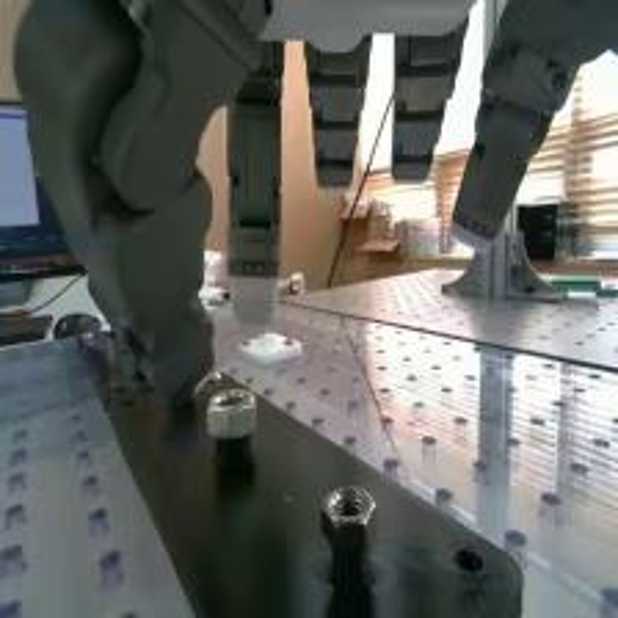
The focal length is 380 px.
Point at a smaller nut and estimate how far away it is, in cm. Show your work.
Pixel: (233, 415)
Edge pixels: (208, 413), (255, 413)
Size in pixels = 255 - 208 = 47 px
Real size ~ 1.8 cm
Distance from the camera = focal length * real size / size in pixels = 380 * 1.8 / 47 = 14.6 cm
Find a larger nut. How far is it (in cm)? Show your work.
Pixel: (349, 514)
Edge pixels: (321, 518), (373, 518)
Size in pixels = 373 - 321 = 52 px
Real size ~ 1.3 cm
Distance from the camera = focal length * real size / size in pixels = 380 * 1.3 / 52 = 9.5 cm
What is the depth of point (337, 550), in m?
0.09
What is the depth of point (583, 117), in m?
2.11
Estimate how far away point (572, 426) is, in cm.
17.0
